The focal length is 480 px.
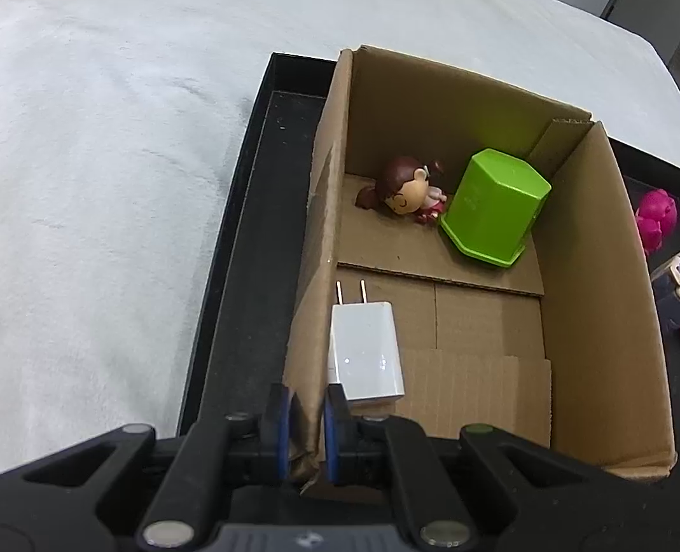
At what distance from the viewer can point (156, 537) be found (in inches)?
2.18

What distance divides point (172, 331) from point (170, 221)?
2.62 inches

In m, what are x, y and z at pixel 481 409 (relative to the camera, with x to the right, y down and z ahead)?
(0.072, 0.067, 0.225)

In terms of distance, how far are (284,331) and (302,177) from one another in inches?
4.00

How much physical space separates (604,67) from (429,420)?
49.0cm

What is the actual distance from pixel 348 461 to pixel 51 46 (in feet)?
1.39

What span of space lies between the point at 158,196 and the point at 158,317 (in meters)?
0.08

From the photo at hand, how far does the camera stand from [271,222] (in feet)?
0.88

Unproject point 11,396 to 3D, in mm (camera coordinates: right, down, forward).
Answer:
(-166, 61, 193)

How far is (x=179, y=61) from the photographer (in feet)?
1.09

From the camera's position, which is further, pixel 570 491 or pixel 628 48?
pixel 628 48

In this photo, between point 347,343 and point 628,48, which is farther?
point 628,48

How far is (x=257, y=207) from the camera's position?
270mm

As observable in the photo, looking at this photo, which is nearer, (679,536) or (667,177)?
(679,536)

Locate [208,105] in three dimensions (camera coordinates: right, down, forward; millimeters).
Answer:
(-90, -119, 307)

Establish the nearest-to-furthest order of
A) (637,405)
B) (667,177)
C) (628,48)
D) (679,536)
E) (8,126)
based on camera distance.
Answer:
(679,536), (637,405), (8,126), (667,177), (628,48)

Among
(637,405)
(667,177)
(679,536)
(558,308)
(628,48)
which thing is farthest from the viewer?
(628,48)

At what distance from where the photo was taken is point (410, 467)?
0.08m

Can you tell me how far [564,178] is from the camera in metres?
0.25

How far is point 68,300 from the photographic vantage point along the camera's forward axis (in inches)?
8.73

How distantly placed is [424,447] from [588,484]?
0.106 feet

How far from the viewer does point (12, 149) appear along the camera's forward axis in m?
0.26

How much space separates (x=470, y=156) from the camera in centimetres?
25.7
